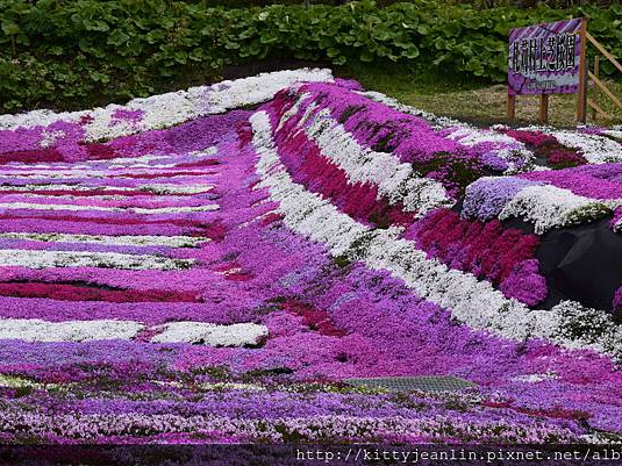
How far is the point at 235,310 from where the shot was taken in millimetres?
15390

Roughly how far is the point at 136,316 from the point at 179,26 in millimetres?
28974

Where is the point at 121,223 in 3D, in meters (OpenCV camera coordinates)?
(-4.84, -0.24, 22.86)

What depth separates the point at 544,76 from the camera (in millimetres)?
25687

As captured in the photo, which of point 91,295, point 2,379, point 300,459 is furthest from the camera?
point 91,295

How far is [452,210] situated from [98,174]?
55.9 ft

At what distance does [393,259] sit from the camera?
15.5m

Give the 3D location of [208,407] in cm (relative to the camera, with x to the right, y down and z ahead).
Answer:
(-91, 155, 797)

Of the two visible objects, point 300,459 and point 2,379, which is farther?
point 2,379

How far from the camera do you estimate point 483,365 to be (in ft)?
37.0

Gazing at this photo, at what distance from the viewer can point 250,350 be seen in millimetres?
12919

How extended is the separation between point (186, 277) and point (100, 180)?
12.0 m

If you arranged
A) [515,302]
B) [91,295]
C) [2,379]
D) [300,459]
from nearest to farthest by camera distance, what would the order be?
1. [300,459]
2. [2,379]
3. [515,302]
4. [91,295]

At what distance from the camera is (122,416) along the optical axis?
7288 mm

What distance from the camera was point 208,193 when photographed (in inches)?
1050

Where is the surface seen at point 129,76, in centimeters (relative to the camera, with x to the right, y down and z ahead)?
(-806, -697, 3974)

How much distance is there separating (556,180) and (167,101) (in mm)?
25109

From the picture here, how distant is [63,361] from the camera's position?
1154 centimetres

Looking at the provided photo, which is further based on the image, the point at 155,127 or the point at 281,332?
the point at 155,127

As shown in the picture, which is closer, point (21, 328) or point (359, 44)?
point (21, 328)

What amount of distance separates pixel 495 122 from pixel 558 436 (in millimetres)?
21398

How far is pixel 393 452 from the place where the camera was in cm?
649

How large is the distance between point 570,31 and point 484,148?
7593 millimetres
